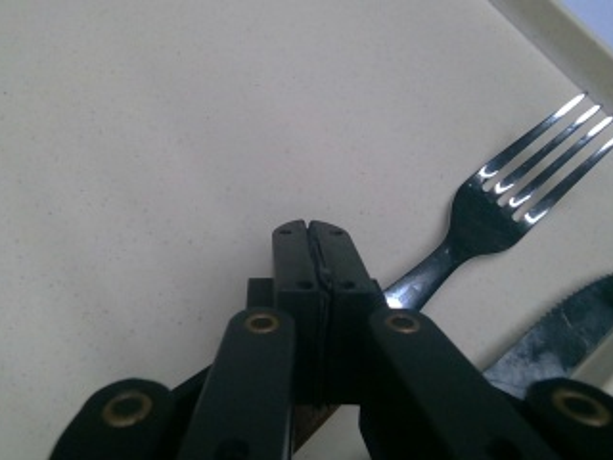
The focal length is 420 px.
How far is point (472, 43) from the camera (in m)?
0.160
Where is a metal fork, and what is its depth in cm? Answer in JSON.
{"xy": [485, 232], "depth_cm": 12.7}
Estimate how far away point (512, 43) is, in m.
0.163
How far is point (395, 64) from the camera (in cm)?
14.9
